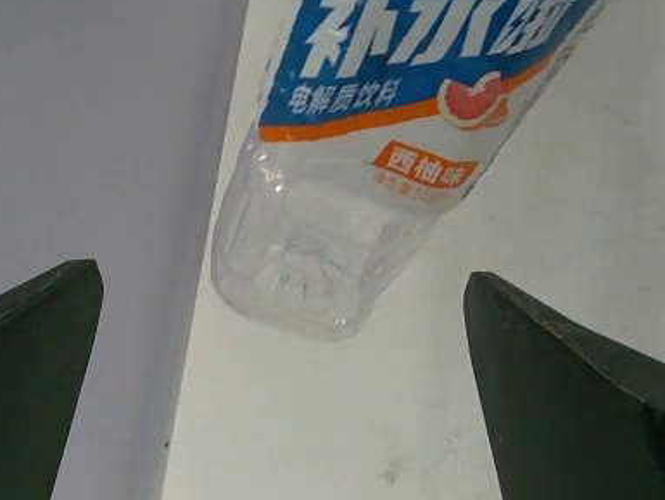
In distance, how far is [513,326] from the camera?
12.0 centimetres

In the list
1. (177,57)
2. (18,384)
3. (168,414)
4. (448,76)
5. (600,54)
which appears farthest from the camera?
(177,57)

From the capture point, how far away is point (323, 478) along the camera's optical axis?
0.510m

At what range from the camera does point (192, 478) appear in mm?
607

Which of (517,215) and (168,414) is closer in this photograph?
(517,215)

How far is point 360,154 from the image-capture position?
157 millimetres

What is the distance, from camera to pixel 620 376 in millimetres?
91

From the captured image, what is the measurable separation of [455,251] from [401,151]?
0.330 m

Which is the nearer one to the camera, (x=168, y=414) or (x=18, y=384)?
(x=18, y=384)

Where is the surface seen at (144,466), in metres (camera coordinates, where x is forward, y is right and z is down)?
(0.659, -0.182, 0.207)

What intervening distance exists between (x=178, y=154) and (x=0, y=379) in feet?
2.012

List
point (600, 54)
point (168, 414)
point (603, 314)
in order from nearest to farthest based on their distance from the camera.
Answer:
point (603, 314), point (600, 54), point (168, 414)

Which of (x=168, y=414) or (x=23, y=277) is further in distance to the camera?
(x=168, y=414)

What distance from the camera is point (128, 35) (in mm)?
653

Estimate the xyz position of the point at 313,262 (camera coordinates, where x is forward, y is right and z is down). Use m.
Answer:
(0.192, -0.005, 0.003)

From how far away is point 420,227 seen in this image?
6.74 inches

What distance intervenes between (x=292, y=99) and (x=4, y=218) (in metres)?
0.492

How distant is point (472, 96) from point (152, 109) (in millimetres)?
582

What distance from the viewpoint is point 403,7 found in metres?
0.129

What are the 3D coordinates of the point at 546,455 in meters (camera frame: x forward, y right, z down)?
(0.105, 0.032, 0.031)

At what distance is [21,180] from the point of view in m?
0.574

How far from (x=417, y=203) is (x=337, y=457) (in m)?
0.379

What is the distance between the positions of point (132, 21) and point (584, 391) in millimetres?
659
